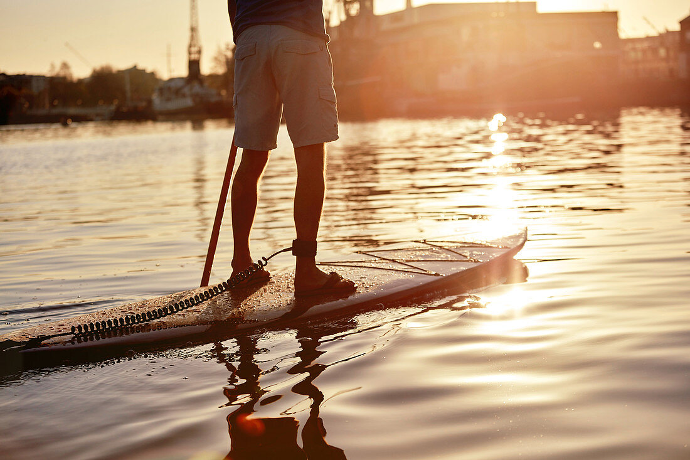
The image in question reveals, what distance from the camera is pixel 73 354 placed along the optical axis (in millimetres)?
3176

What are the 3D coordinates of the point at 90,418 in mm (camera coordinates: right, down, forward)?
(-822, 608, 2494)

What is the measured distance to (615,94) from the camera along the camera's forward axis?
2242 inches

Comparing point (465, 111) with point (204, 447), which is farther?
point (465, 111)

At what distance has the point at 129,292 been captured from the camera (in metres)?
4.85

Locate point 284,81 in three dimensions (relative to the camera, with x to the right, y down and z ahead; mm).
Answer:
(-299, -735, 3814)

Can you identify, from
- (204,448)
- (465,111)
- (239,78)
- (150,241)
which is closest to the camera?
(204,448)

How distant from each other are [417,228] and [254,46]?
11.5 feet

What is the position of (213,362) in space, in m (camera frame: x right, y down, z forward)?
(-0.52, 0.53, 3.08)

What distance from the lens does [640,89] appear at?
179ft

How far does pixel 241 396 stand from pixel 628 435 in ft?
4.06

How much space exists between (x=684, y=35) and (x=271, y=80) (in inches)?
2878

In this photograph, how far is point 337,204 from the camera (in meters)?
9.55

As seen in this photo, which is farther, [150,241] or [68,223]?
[68,223]

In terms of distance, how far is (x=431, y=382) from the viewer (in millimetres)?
2697

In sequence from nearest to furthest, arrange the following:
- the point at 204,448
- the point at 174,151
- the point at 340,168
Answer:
1. the point at 204,448
2. the point at 340,168
3. the point at 174,151

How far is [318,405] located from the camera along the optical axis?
2506 mm

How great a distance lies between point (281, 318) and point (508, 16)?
264ft

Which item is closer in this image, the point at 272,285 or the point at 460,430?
the point at 460,430

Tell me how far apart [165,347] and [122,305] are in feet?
1.97

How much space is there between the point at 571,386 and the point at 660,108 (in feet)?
142

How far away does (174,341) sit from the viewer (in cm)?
335

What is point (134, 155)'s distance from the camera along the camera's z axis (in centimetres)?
2534
